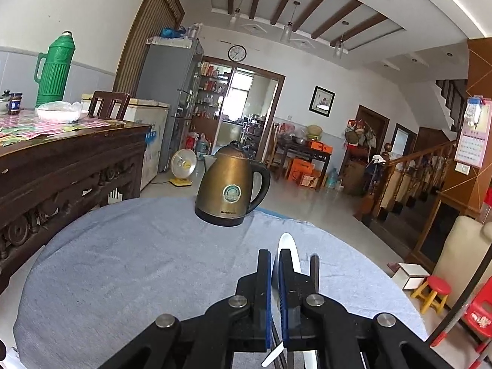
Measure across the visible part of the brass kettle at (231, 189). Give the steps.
Physical size ≈ 20.9 cm
Endpoints: (212, 224), (249, 159)
Size in pixels = √((249 - 212)² + (224 - 159)²) = 75 px
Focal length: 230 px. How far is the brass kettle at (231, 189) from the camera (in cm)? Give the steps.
Distance = focal length · physical size / size in pixels = 230 · 20.9 / 75 = 64.1 cm
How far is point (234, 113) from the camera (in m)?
4.604
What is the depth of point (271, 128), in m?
4.626
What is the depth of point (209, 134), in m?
4.360
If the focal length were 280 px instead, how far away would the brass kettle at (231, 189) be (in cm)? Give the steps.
Distance = focal length · physical size / size in pixels = 280 · 20.9 / 75 = 78.0 cm
